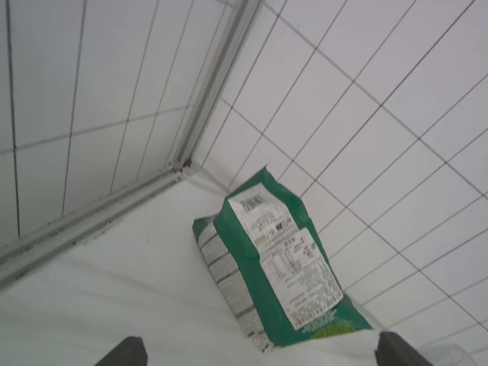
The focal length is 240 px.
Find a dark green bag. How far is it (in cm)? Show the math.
Location: (259, 243)
Opposite edges: (225, 299), (322, 246)
Apparent span = √((322 − 225)² + (299 − 246)²) = 111 px
True span ≈ 14.6 cm
Depth = focal length × true span ÷ apparent span = 240 × 14.6 ÷ 111 = 31.6 cm
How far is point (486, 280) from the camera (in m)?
0.429
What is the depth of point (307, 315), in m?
0.282
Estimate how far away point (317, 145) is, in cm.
43.9
